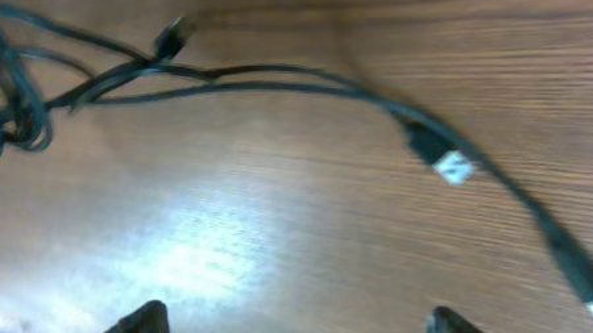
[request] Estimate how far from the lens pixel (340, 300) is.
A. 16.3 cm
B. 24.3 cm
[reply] B
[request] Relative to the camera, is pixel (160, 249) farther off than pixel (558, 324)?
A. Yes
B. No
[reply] A
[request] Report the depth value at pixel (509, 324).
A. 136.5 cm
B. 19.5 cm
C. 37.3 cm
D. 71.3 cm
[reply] B
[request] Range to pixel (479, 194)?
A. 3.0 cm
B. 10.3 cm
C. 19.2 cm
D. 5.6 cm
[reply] C
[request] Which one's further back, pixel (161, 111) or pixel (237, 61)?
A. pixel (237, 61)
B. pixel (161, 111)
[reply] B
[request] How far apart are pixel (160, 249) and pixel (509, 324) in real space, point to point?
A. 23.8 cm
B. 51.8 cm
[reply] A
